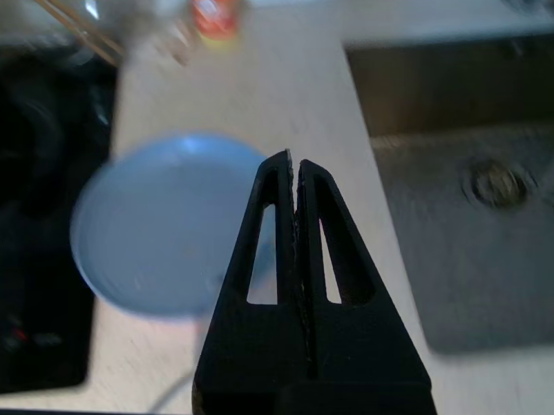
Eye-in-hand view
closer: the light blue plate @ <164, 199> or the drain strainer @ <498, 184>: The light blue plate
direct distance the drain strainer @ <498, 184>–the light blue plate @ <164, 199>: 0.534 m
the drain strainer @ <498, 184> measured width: 0.096 m
